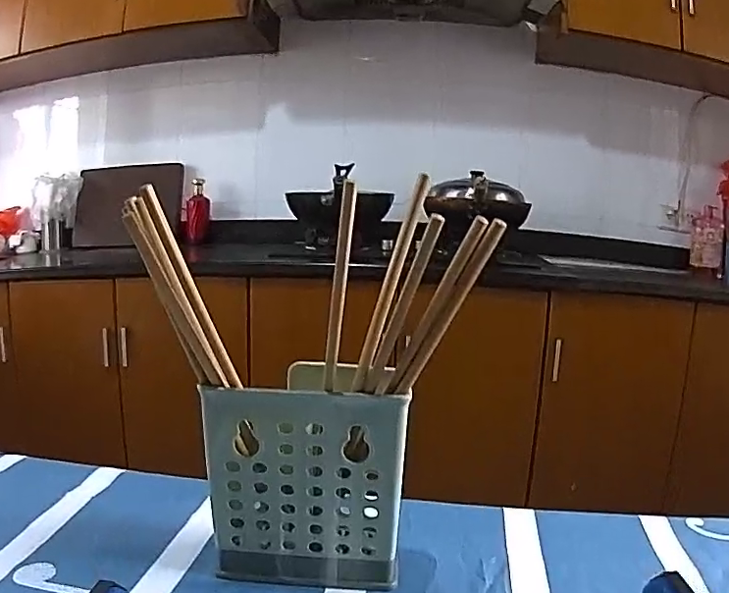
Prompt: Depth check: is pixel (101, 62) in front of pixel (259, 352) from the camera's point of view?
A) Yes B) No
Response: B

Prompt: Can you tell how far pixel (7, 365) is from the camera?
A) 0.37 metres B) 0.18 metres C) 1.62 metres D) 0.78 metres
Response: C

Prompt: From the camera, how far is pixel (41, 567)?
A) 0.60 metres B) 0.95 metres C) 1.51 metres D) 0.38 metres
Response: D

Prompt: As seen in the photo, which lies farther from the camera: pixel (202, 149) or pixel (105, 315)?
A) pixel (105, 315) B) pixel (202, 149)
Response: B

